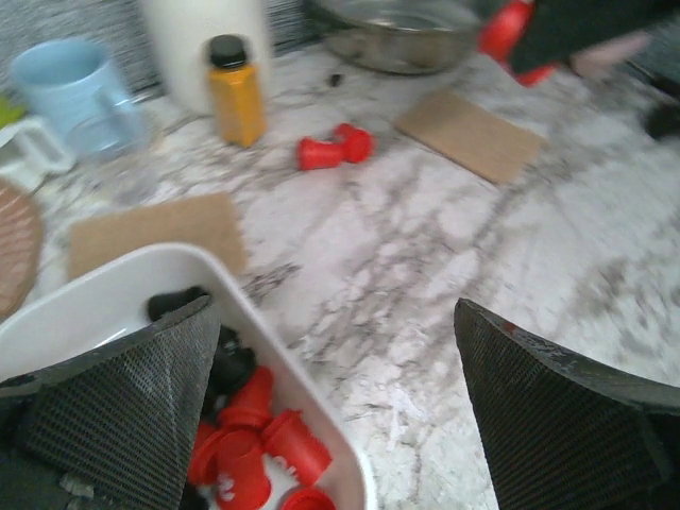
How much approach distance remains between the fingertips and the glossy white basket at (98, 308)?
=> approx. 8.2 cm
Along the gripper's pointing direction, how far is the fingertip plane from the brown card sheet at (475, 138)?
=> approx. 32.5 cm
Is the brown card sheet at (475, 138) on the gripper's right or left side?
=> right
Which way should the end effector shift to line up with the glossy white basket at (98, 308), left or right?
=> left
